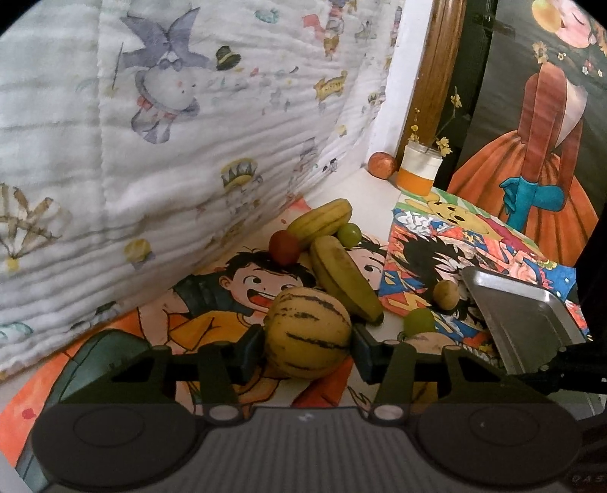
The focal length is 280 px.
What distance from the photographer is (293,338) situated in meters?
0.130

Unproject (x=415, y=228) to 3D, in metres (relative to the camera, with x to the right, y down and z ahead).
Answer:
(0.166, -0.052, 0.402)

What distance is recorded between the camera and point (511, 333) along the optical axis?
0.233m

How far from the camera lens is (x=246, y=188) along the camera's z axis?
0.185m

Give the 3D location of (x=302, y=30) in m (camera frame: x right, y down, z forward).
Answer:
(-0.002, -0.163, 0.147)

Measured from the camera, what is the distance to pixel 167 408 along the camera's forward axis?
0.056 m

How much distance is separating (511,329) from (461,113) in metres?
0.718

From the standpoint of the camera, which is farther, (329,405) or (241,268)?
(241,268)

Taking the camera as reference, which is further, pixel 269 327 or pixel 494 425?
pixel 269 327

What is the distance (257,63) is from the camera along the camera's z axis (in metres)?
0.133

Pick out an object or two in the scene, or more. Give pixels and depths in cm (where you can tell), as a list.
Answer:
- reddish fruit (381,164): 57.1 cm
- orange-and-white cup (419,173): 51.9 cm
- quilted cartoon blanket (170,125): 10.8 cm
- painting (542,132)
- striped yellow melon (308,335): 13.0 cm

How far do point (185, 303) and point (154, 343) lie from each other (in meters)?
0.041

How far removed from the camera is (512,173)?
0.671 metres

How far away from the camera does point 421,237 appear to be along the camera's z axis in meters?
0.376

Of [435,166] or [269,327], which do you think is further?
[435,166]

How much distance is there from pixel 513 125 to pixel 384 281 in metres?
0.782

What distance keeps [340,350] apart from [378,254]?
0.194 meters

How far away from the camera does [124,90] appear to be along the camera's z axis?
3.04 inches
